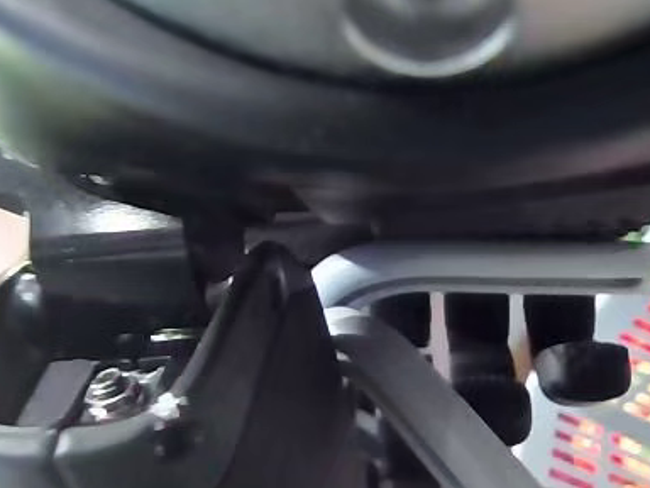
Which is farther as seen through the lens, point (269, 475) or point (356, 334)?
point (356, 334)

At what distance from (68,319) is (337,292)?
0.041 metres

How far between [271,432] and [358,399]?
33 millimetres

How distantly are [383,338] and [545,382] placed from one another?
0.064 meters

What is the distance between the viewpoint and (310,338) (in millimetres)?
69

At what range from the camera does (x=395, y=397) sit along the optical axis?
0.082m

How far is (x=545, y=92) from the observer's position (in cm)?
5.4

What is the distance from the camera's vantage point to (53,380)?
0.204 ft

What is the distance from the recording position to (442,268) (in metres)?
0.087

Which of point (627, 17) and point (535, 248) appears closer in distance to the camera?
point (627, 17)

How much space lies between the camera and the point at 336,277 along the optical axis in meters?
0.089

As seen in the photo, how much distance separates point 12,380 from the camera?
0.206ft

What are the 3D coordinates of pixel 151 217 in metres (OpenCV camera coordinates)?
(-0.020, -0.003, 0.064)

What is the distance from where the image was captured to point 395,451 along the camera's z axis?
0.322 ft

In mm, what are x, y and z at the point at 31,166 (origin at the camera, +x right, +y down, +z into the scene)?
(-36, -9, 69)

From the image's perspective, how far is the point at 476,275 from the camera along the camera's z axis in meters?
0.088

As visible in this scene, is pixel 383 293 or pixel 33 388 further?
pixel 383 293

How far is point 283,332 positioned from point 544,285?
0.053 metres

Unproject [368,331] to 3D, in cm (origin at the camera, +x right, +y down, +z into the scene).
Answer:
(0.7, 1.5, 8.7)

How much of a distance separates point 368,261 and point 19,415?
0.053 metres

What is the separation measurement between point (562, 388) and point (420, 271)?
6.3cm
